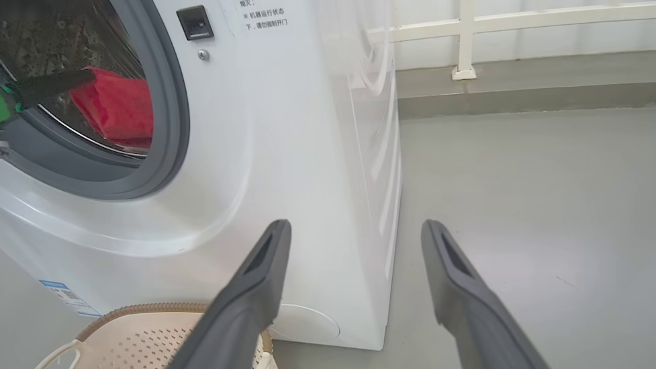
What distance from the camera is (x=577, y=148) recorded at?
0.775 m

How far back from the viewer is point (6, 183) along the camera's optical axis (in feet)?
1.392

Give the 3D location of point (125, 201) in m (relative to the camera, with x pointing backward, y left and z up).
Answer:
(-0.397, 0.238, -0.021)

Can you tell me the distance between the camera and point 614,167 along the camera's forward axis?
0.694 metres

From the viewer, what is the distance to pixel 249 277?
0.080 m

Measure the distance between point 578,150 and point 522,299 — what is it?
48.3 centimetres

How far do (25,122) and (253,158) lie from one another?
0.341 m

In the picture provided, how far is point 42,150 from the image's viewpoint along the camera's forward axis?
0.413 meters

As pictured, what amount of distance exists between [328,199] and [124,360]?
16.57 inches

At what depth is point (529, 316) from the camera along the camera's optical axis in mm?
470

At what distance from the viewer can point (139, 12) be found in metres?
0.249

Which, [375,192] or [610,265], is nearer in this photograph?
[375,192]

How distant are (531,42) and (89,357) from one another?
4.383ft

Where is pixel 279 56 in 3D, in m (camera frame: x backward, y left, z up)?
(-0.228, 0.032, 0.085)

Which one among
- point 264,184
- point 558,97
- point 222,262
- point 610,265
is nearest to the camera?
point 264,184

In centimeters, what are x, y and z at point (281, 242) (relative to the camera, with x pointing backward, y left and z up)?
(-9.4, 1.3, -1.7)

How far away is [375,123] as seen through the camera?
0.406 meters

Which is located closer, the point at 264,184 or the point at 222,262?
the point at 264,184

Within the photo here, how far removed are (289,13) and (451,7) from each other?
97.7 cm

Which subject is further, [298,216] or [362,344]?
[362,344]

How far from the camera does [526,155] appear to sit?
79.7cm

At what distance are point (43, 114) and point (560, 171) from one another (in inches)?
37.37

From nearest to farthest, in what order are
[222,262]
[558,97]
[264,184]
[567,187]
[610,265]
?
[264,184]
[222,262]
[610,265]
[567,187]
[558,97]
